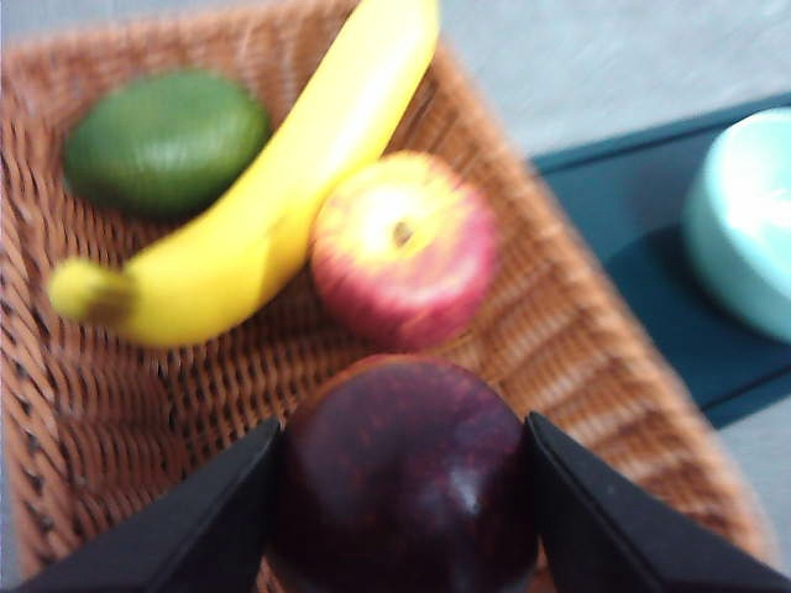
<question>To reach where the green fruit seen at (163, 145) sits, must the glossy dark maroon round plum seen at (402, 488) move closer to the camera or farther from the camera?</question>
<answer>farther</answer>
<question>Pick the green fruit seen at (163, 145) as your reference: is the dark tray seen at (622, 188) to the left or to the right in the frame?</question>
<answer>right</answer>
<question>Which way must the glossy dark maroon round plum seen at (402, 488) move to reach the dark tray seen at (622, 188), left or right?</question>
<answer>right</answer>
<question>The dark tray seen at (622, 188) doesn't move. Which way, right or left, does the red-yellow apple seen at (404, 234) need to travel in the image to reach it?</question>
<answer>right</answer>
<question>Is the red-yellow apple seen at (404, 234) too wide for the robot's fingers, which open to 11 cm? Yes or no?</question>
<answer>no</answer>
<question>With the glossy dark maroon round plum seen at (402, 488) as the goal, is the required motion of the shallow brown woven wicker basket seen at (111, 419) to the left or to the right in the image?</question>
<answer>right</answer>
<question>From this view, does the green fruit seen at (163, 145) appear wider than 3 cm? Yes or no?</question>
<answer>yes</answer>
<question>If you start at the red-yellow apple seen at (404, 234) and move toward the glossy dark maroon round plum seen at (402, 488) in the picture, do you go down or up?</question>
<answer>down</answer>
